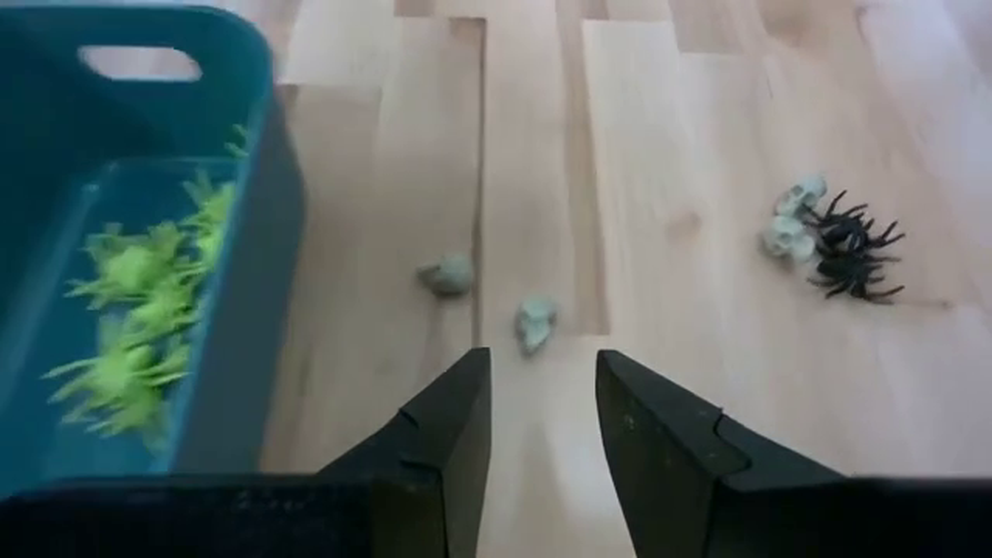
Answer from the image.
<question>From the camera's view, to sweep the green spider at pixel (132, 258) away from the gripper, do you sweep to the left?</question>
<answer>yes</answer>
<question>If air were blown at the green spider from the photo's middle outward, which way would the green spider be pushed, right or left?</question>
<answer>left</answer>
